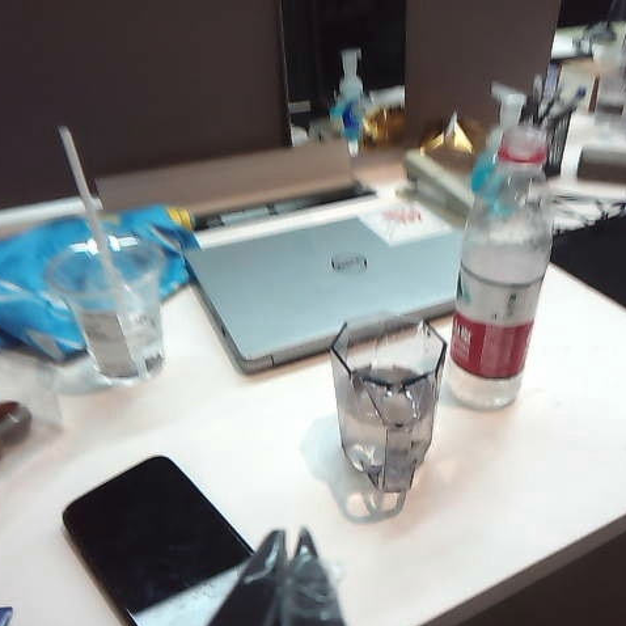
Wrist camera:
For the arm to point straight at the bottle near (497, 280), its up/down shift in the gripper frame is 0.108 m down.
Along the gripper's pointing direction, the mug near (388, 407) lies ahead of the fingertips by 0.235 m.
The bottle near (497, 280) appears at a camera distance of 0.432 m.
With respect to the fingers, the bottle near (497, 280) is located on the right.
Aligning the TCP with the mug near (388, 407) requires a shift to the right.
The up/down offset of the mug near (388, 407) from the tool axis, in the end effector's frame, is 0.153 m down.
